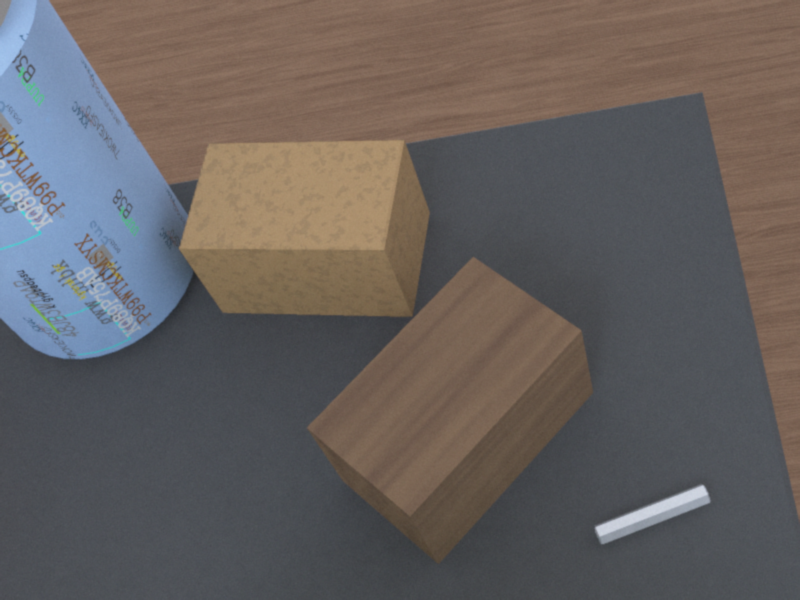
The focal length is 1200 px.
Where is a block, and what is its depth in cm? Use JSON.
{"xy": [455, 407], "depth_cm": 33.7}
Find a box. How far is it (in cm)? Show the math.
Pixel: (308, 228)
Edges: (186, 223), (426, 228)
Apparent size = sqrt((426 - 186)^2 + (228 - 223)^2) = 240 px
Physical size ≈ 8.2 cm
Distance = focal length * physical size / apparent size = 1200 * 8.2 / 240 = 41.0 cm
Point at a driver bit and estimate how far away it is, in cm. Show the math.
Pixel: (652, 514)
Edges: (597, 535), (707, 492)
Apparent size = sqrt((707 - 597)^2 + (535 - 492)^2) = 118 px
Physical size ≈ 3.4 cm
Distance = focal length * physical size / apparent size = 1200 * 3.4 / 118 = 34.6 cm
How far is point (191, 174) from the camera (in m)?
1.669
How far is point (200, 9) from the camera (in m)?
1.837
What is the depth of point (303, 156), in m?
0.393
